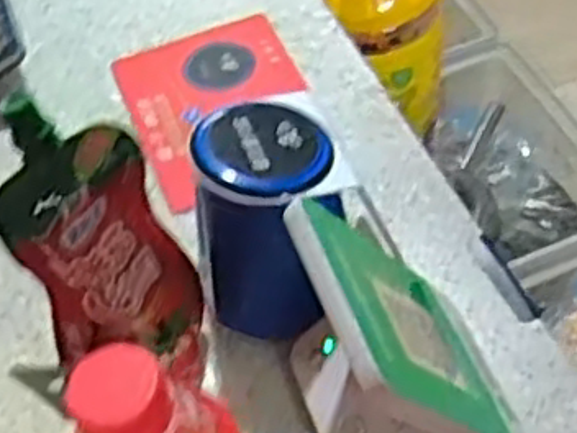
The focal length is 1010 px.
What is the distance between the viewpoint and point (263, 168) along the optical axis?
0.499 metres

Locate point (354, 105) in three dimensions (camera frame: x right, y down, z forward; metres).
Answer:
(0.046, -0.076, 0.693)

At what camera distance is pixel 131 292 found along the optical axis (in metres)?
0.504

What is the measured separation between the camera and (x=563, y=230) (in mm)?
1073

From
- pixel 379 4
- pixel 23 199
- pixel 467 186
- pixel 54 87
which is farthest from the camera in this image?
pixel 467 186

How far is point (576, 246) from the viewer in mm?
972

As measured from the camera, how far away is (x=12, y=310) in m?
0.622

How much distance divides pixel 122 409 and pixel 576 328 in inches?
25.44

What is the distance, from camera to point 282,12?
0.757 m

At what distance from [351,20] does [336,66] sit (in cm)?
19.1

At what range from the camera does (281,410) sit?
1.781 feet

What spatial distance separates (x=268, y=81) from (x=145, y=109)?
0.088m

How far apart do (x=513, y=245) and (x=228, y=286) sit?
57.3cm

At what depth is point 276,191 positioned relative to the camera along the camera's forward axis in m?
0.497

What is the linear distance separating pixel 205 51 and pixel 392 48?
240 mm

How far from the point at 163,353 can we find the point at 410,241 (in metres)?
0.175

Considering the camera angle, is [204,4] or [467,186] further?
[467,186]

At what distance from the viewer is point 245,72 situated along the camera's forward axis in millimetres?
724

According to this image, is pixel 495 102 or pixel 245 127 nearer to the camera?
pixel 245 127

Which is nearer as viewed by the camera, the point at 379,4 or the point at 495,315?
the point at 495,315

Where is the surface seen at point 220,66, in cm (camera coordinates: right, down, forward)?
(-4.8, -10.8, 73.1)

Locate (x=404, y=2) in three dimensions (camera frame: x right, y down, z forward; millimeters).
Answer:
(104, -193, 905)

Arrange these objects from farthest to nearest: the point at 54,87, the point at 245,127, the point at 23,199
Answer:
the point at 54,87, the point at 245,127, the point at 23,199
